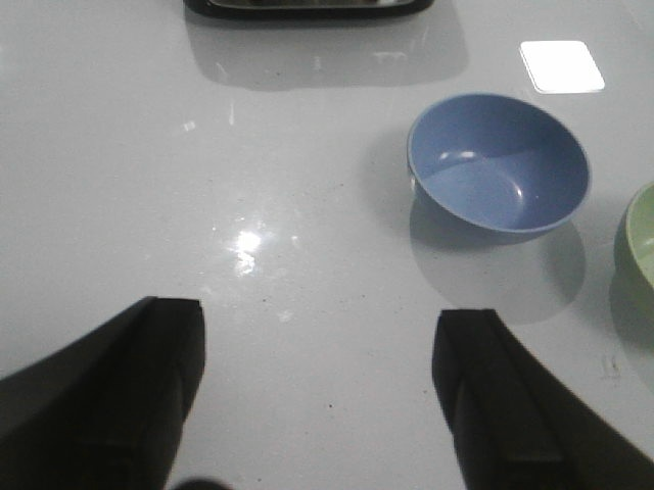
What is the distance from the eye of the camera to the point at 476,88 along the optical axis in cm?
49.3

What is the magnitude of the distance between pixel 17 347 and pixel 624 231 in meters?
0.412

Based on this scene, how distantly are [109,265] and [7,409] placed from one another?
32.1 centimetres

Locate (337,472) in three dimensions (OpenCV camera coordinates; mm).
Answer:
(6, 151, 304)

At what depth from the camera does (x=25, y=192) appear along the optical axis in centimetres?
40.1

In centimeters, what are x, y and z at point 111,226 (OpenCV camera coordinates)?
(-16.6, 0.3, 38.8)

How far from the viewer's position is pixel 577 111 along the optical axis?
48.2 centimetres

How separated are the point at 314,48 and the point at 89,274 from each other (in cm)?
30.5

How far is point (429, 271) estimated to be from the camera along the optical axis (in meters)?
0.380

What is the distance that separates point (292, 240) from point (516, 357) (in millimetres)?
304

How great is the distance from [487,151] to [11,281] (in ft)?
1.258

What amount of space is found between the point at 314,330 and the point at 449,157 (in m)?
0.191

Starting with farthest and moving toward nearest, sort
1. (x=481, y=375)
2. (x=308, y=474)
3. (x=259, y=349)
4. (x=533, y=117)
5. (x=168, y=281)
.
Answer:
(x=533, y=117) > (x=168, y=281) > (x=259, y=349) > (x=308, y=474) > (x=481, y=375)

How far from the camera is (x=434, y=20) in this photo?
0.548m

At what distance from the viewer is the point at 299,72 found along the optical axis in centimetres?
49.2

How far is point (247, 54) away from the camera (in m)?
0.503

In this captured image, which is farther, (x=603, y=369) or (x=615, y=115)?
(x=615, y=115)

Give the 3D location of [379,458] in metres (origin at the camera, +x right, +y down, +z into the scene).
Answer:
(0.032, 0.145, 0.310)

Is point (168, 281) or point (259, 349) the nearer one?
point (259, 349)

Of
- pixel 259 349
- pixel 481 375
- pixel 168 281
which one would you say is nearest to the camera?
pixel 481 375

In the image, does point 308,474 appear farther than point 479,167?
No

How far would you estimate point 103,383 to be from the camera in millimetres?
83

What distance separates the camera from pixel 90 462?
0.240 ft
